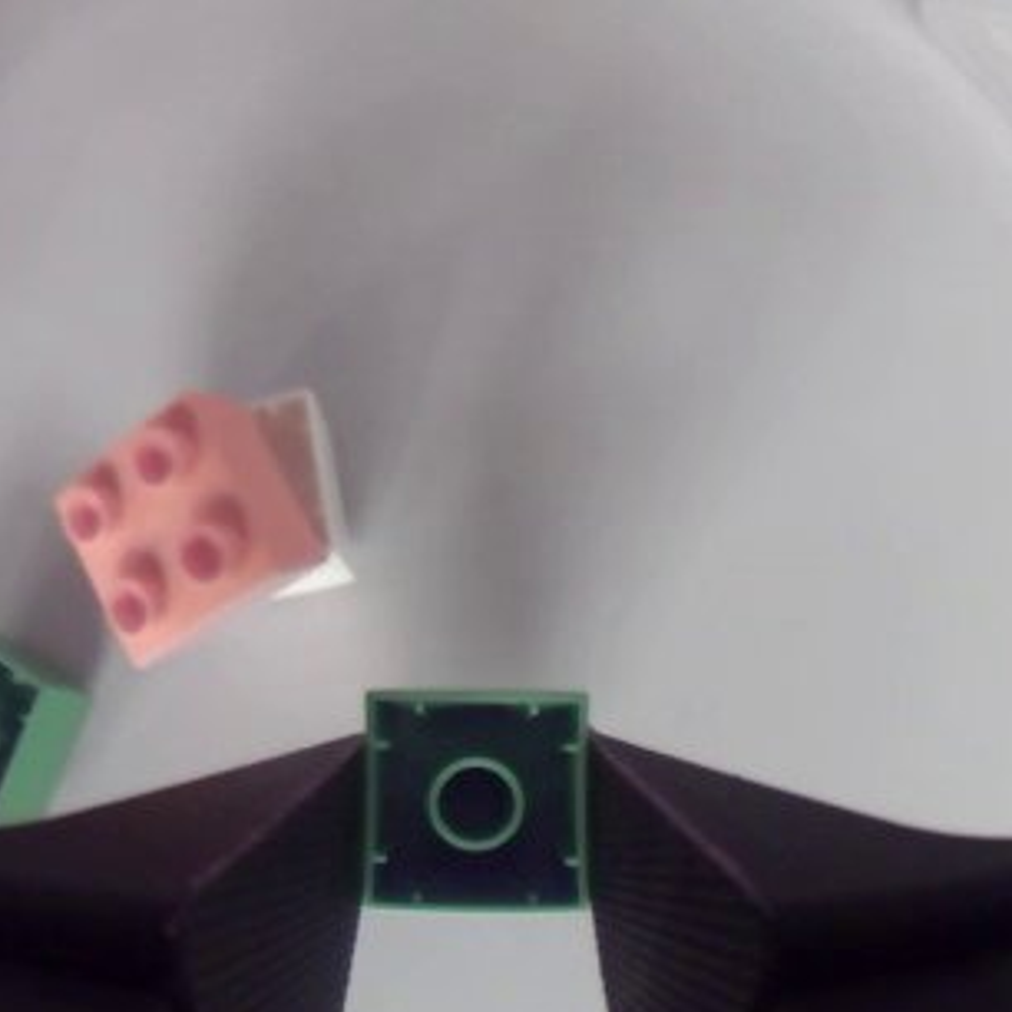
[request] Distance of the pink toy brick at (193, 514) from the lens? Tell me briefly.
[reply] From the lens, the pink toy brick at (193, 514) is about 0.105 meters away.
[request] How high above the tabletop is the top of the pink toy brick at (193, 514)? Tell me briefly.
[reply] The top of the pink toy brick at (193, 514) is 0.047 meters above the tabletop.
